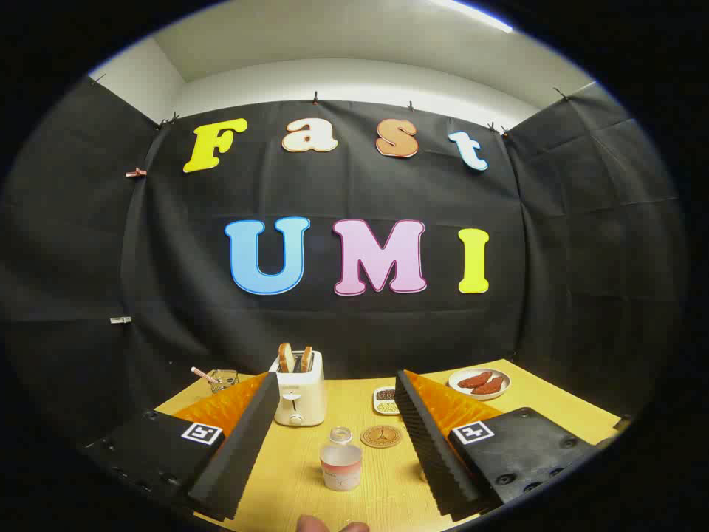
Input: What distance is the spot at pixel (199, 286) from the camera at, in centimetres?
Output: 71.4 centimetres
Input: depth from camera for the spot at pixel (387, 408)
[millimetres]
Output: 513 millimetres
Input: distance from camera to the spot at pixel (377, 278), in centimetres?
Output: 84.5 centimetres
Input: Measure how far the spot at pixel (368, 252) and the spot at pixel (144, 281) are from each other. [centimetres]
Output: 88.1 centimetres
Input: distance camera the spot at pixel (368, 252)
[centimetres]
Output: 84.8 centimetres
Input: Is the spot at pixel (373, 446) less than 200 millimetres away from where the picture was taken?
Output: no
